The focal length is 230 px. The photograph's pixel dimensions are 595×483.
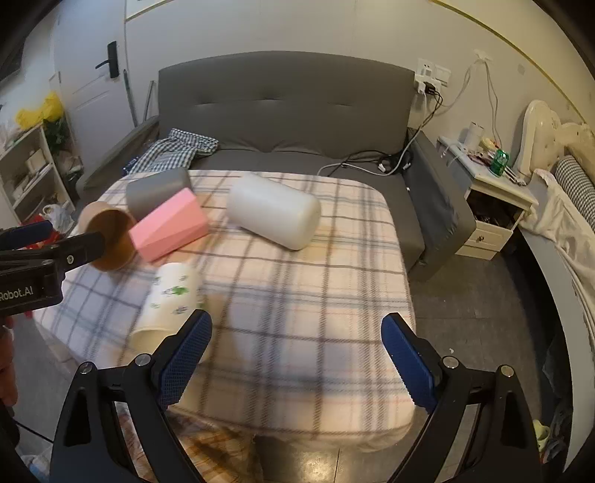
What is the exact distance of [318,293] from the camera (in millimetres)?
246

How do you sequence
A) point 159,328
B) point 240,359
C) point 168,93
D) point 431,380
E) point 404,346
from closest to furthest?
1. point 431,380
2. point 404,346
3. point 159,328
4. point 240,359
5. point 168,93

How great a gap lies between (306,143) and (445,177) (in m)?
0.56

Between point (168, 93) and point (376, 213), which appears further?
point (168, 93)

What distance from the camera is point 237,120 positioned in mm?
845

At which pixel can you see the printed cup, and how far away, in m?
[167, 304], 0.159 m

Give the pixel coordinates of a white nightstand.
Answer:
[494, 193]

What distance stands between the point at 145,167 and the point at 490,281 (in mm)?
1673

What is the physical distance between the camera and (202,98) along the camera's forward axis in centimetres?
78.7

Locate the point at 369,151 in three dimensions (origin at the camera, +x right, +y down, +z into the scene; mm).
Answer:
(299, -407, 859)

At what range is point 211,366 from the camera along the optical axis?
18.4 cm

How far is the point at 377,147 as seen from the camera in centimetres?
84.4

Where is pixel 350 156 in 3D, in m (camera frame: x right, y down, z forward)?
(0.222, -0.389, 0.880)

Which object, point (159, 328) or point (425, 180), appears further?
point (425, 180)

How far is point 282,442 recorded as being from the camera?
5.68 inches

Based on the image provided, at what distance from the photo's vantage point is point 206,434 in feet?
0.47

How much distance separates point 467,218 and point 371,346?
50.3 centimetres

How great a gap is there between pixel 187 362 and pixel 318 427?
0.14m

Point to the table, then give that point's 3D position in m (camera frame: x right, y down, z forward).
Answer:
[297,297], at (0.000, 0.051, 0.242)

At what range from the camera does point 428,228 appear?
612mm
